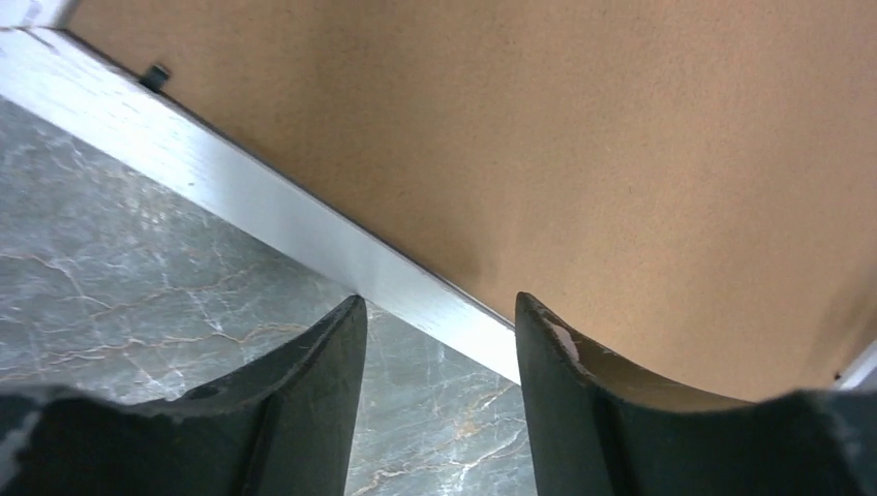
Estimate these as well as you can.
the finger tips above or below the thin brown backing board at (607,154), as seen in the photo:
below
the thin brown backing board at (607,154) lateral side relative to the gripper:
right
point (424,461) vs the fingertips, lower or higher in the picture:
lower
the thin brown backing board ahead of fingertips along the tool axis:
1.8 in
